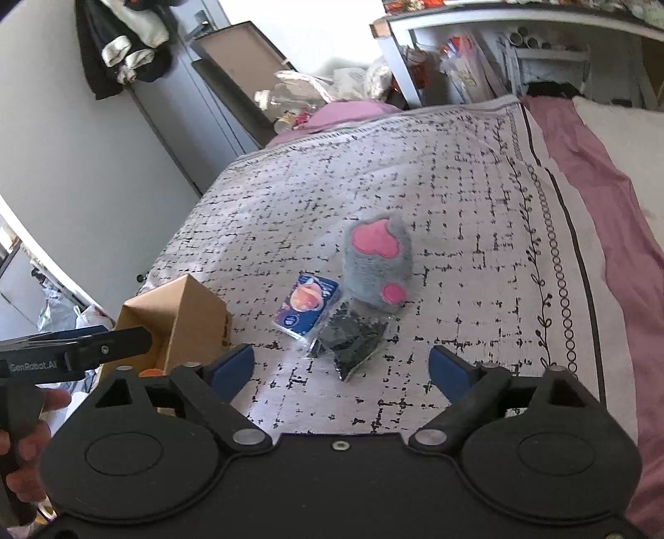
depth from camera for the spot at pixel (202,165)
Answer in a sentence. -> Measured from the camera, the spot at pixel (202,165) is 61.3 inches away.
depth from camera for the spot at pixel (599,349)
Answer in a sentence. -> Measured from the camera, the spot at pixel (599,349) is 7.9 inches away.
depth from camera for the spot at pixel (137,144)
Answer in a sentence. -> Measured from the camera, the spot at pixel (137,144) is 51.8 inches away.
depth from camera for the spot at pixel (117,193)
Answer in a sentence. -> Measured from the camera, the spot at pixel (117,193) is 48.6 inches away.
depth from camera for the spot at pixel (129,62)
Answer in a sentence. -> Measured from the camera, the spot at pixel (129,62) is 33.1 inches away.
